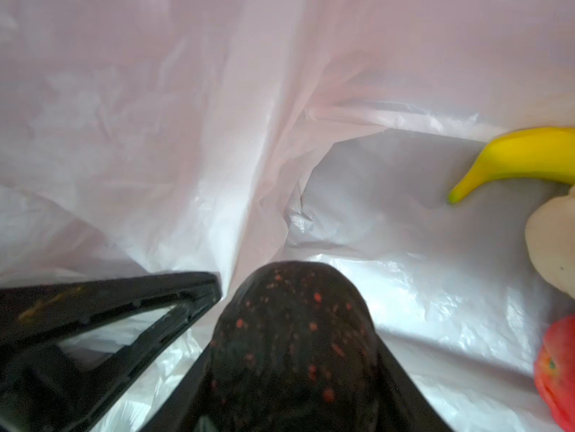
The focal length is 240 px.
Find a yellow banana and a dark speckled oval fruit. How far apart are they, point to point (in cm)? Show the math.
Yellow banana: pixel (554, 157), depth: about 17.0 cm
Dark speckled oval fruit: pixel (293, 355), depth: about 6.2 cm
Difference across the image: about 19.8 cm
Depth difference = 17.0 - 6.2 = 10.8 cm
Distance = sqrt(difference across the image^2 + depth difference^2) = sqrt(19.8^2 + 10.8^2) = 22.6 cm
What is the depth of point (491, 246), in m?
0.188
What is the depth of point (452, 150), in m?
0.207
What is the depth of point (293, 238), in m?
0.262
